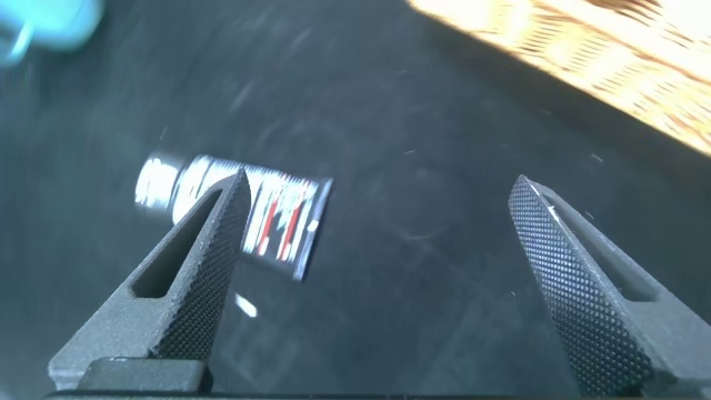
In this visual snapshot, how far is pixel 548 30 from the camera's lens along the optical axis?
0.22 m

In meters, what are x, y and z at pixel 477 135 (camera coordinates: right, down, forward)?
(0.088, -0.049, 0.255)

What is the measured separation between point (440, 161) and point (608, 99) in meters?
0.12

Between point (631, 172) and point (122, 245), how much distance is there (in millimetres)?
387

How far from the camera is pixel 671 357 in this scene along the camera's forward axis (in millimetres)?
64

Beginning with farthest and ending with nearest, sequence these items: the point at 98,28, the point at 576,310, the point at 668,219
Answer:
1. the point at 98,28
2. the point at 668,219
3. the point at 576,310

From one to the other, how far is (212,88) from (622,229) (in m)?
0.32

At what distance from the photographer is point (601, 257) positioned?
89 mm

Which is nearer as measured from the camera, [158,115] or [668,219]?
[668,219]

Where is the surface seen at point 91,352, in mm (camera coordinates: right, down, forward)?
(-47, 27, 64)

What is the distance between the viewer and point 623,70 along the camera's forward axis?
209 mm

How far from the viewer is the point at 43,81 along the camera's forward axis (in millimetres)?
338

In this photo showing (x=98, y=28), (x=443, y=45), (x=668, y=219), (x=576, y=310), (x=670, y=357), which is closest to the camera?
(x=670, y=357)

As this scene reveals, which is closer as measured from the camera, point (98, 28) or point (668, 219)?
point (668, 219)

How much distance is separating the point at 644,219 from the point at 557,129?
3.07 inches

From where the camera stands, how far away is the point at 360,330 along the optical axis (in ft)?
0.84

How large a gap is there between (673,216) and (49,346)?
1.590 ft

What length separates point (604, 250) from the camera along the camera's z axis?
90 mm

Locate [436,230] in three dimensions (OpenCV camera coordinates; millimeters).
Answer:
(58, 19, 253)

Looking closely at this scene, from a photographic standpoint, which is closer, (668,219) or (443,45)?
(668,219)

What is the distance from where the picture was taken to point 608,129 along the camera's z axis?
23.7cm

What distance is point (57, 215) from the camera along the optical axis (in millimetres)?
320

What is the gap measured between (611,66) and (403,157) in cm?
13.6
